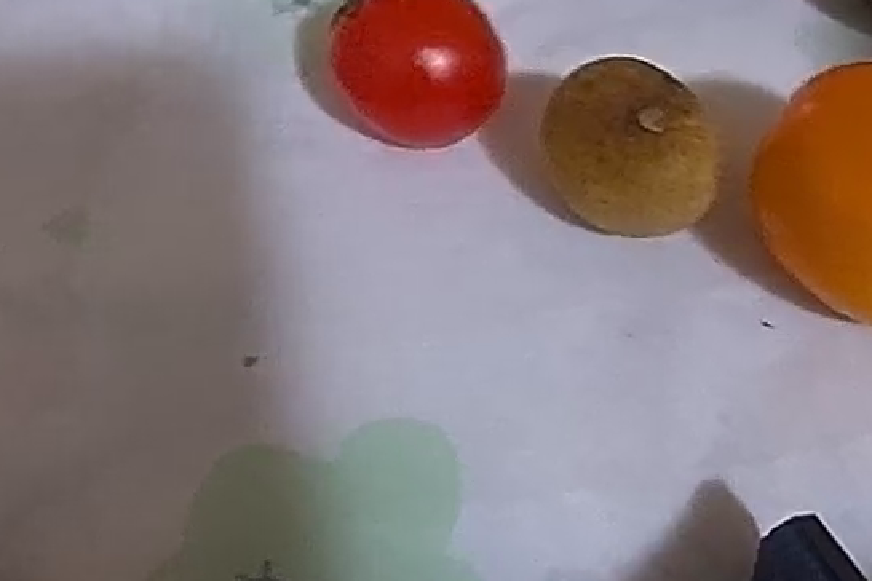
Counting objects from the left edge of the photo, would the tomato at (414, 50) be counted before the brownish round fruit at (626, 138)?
Yes
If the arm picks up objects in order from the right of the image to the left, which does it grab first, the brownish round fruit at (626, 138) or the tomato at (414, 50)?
The brownish round fruit
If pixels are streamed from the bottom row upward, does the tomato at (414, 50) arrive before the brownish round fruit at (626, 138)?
No
